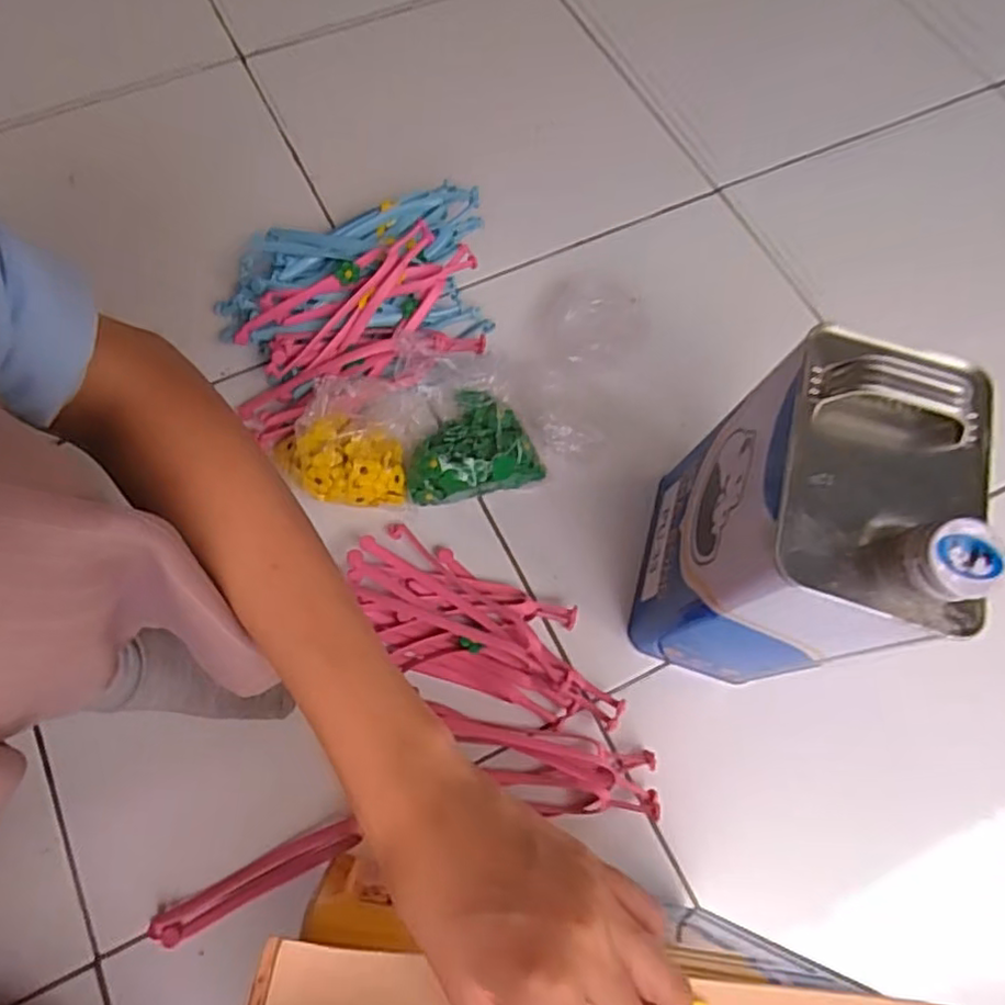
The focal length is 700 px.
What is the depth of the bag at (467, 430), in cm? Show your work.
Edges: (471, 356), (471, 498)
Actual span ≈ 12.5 cm
Span in pixels = 498 − 356 = 142 px
Depth = focal length × actual span ÷ span in pixels = 700 × 12.5 ÷ 142 = 61.6 cm
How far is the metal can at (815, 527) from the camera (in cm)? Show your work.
Edges: (640, 563), (1004, 563)
Actual span ≈ 24.6 cm
Span in pixels = 1004 − 640 = 364 px
Depth = focal length × actual span ÷ span in pixels = 700 × 24.6 ÷ 364 = 47.3 cm
